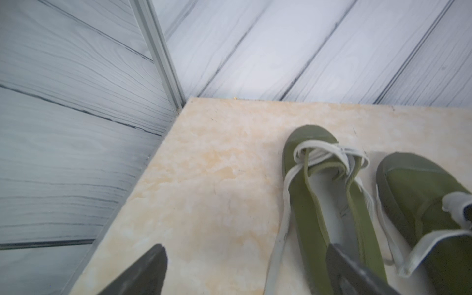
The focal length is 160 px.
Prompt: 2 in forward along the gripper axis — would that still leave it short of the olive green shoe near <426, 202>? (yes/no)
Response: Yes.

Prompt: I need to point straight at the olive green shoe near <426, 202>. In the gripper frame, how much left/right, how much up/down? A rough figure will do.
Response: Go 0.22 m to the right and 0.04 m down.

